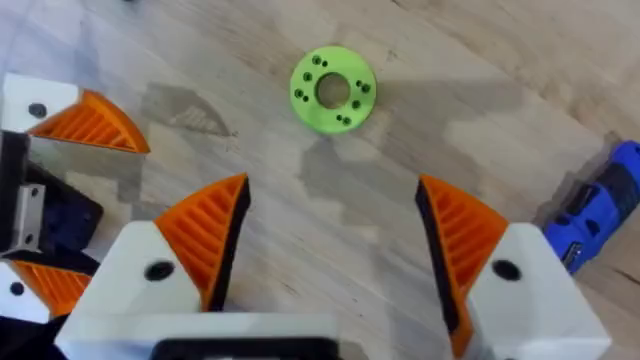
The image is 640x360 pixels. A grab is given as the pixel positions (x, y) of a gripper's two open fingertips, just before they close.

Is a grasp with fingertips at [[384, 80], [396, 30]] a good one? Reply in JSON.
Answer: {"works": false, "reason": "misses"}

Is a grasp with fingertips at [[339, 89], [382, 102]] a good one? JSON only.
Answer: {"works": true}

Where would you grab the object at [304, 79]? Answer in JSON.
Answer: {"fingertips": [[334, 87], [348, 39]]}

